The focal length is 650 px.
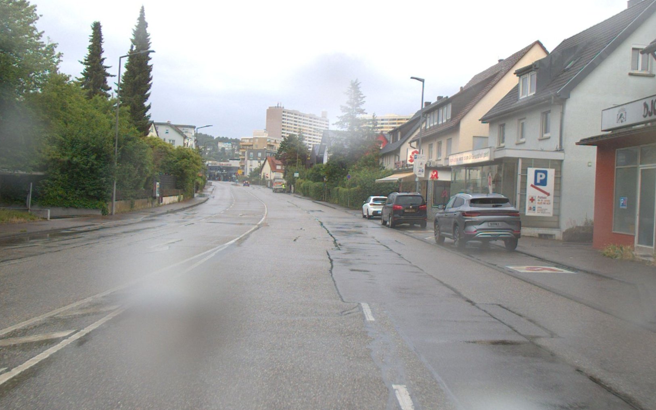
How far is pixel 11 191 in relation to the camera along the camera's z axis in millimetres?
34267

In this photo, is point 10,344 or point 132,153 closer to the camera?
point 10,344

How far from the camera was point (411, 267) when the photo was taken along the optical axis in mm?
14854

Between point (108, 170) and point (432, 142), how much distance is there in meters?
26.8

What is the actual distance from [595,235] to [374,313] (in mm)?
14807

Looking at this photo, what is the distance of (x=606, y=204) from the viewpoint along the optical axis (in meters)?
20.5

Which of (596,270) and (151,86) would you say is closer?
(596,270)

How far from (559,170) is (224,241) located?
15.4m

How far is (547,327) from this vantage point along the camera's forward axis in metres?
8.00

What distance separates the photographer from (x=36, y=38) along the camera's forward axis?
25935 millimetres

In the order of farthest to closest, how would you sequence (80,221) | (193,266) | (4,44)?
(80,221) > (4,44) > (193,266)

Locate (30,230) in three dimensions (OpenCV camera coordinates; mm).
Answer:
(-9945, 818, 21725)

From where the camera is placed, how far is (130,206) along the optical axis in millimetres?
41154

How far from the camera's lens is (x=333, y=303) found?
9.69 m

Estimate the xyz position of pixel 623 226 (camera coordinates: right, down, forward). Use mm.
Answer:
(8704, 600, 19267)

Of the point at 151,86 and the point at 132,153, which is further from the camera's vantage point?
the point at 151,86

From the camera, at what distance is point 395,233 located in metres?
27.8

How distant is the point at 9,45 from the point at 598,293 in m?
20.1

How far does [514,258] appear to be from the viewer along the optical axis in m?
17.1

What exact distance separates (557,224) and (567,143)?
3.42 m

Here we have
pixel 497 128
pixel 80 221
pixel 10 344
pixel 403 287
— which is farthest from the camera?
pixel 497 128

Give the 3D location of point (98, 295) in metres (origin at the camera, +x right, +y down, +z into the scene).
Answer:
(-3.40, 1.28, 9.65)

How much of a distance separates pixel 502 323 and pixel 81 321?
5155mm
